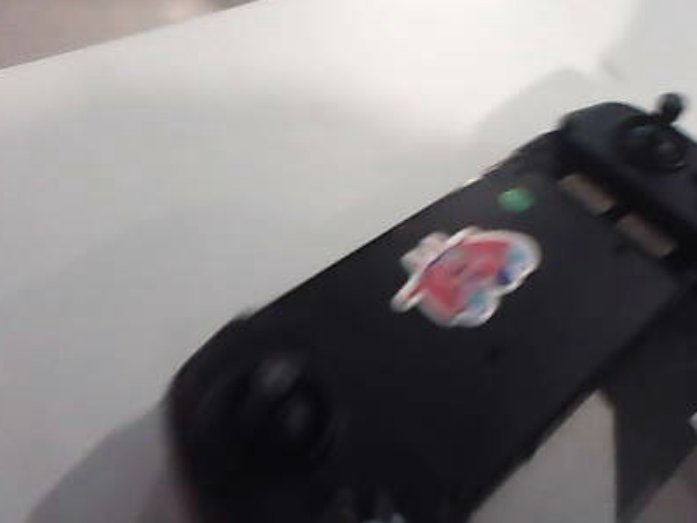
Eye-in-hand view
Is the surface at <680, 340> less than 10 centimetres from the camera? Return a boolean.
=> false
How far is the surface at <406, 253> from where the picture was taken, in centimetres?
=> The surface at <406, 253> sits about 24.4 centimetres away.
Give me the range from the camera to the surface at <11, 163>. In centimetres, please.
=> It's about 27.0 centimetres away.
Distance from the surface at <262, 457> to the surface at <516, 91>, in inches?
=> approx 8.5 inches
